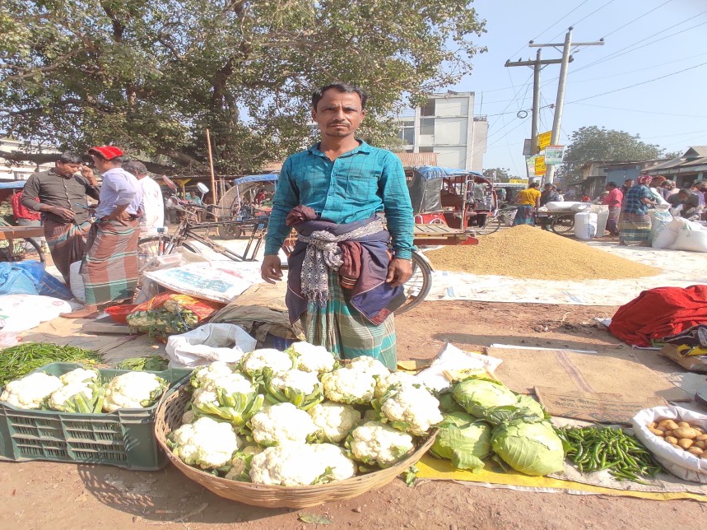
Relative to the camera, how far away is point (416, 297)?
344cm

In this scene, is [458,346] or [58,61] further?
[58,61]

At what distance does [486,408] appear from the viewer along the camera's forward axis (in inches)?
76.0

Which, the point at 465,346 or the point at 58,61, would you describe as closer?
the point at 465,346

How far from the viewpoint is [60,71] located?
969 centimetres

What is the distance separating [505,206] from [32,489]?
1467cm

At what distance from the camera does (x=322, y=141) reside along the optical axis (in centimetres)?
215

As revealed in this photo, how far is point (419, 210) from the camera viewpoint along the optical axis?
1007cm

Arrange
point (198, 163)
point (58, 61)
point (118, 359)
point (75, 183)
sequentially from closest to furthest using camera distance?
point (118, 359) → point (75, 183) → point (58, 61) → point (198, 163)

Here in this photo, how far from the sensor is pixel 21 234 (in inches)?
203

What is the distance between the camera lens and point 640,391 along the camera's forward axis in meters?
2.76

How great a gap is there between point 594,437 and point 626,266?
522 cm

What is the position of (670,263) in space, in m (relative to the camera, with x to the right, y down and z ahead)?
(5.17, -0.02, 7.42)

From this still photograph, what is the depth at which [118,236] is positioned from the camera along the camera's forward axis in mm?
4052

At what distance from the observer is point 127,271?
4309 mm

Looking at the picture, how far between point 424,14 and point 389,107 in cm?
241

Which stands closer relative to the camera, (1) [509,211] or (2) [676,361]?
(2) [676,361]

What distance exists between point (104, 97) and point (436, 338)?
11373mm

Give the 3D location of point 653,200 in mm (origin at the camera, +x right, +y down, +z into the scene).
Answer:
(6403, -1390, 9662)

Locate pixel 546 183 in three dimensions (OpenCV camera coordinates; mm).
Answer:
(6502, -2774, 15045)

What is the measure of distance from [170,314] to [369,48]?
9353 mm

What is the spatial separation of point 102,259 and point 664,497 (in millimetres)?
4517

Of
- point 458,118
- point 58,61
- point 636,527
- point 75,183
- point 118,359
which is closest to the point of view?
point 636,527
